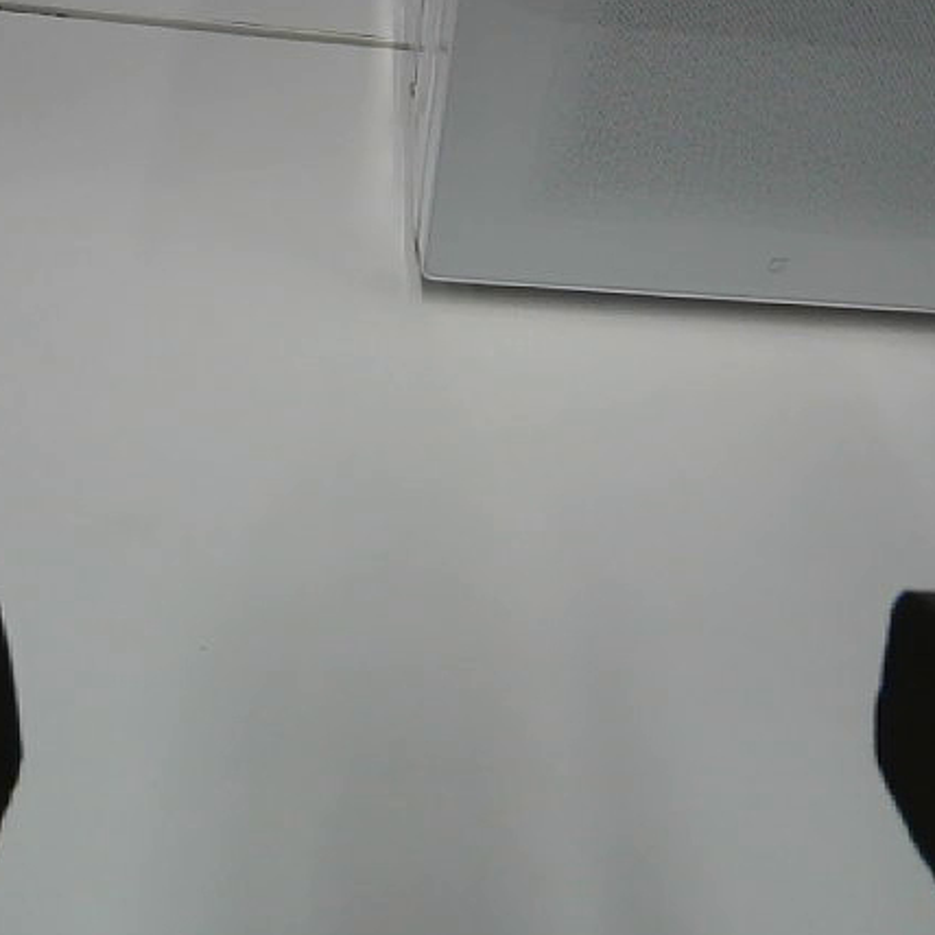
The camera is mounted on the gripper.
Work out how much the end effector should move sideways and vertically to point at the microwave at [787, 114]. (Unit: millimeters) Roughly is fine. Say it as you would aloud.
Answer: Right by one hundred forty-five millimetres, then up by twenty-one millimetres.
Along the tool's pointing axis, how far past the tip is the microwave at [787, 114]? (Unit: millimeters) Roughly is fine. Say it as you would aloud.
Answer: Three hundred sixty-three millimetres.
